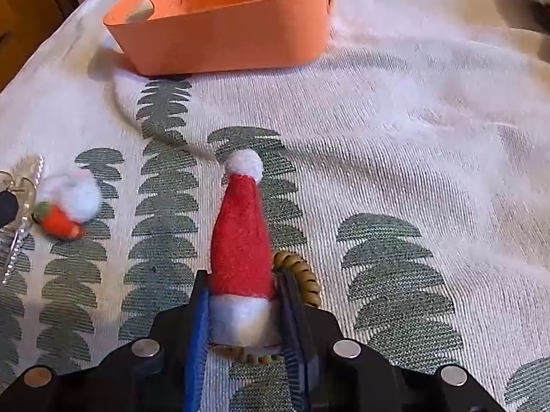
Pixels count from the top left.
Operator: Measure the width of the santa hat clip from the image. [metres]
Robot: Approximately 0.02 m.
Operator: Of the santa hat clip and the orange bin, which one is farther from the camera?
Robot: The orange bin.
